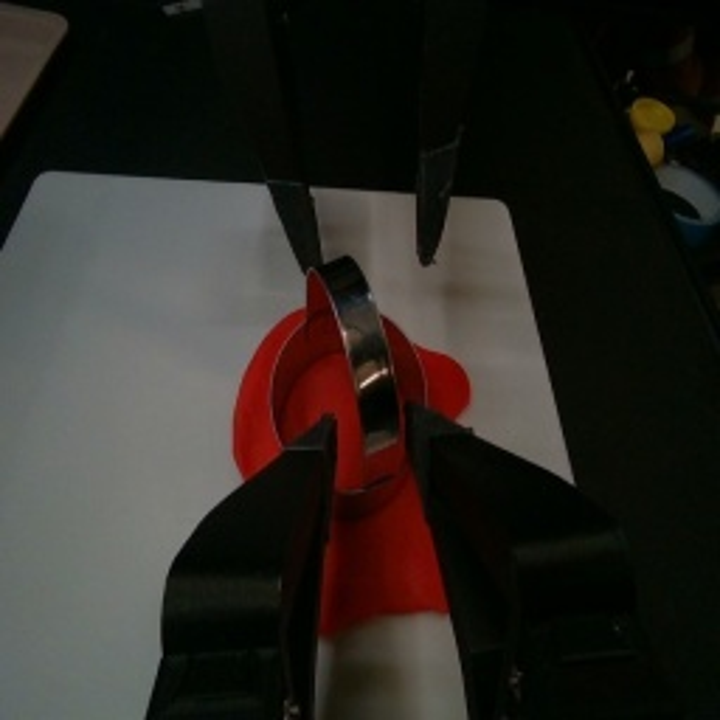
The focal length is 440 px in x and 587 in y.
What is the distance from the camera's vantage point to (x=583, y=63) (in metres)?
0.318

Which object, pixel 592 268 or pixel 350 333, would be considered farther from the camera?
pixel 592 268

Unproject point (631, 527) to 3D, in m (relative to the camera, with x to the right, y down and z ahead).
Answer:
(0.105, 0.048, 0.168)

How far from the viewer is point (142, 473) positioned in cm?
16.5

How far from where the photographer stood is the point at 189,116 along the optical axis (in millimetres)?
262

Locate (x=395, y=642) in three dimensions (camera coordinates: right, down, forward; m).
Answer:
(0.012, 0.071, 0.146)

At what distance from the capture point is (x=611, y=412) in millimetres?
191

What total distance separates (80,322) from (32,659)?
103 millimetres

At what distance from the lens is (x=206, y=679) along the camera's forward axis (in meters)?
0.068

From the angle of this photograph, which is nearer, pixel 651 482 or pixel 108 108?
pixel 651 482

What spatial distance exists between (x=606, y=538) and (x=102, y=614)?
15.1cm

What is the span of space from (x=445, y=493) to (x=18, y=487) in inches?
6.17

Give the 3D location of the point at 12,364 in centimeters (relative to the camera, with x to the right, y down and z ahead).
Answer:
(-14.6, 0.1, 18.2)

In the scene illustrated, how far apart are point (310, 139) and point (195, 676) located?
0.234 metres

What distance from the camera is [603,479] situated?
0.578ft

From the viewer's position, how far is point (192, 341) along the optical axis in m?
0.192

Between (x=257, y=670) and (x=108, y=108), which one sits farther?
(x=108, y=108)

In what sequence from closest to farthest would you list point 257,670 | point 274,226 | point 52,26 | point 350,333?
point 257,670, point 350,333, point 274,226, point 52,26

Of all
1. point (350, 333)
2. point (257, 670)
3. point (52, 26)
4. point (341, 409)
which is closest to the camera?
point (257, 670)

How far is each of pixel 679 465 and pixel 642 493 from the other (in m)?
0.022

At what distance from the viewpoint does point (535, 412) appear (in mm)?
188

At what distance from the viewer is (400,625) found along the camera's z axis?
0.148 meters

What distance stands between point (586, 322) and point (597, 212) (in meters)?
0.065
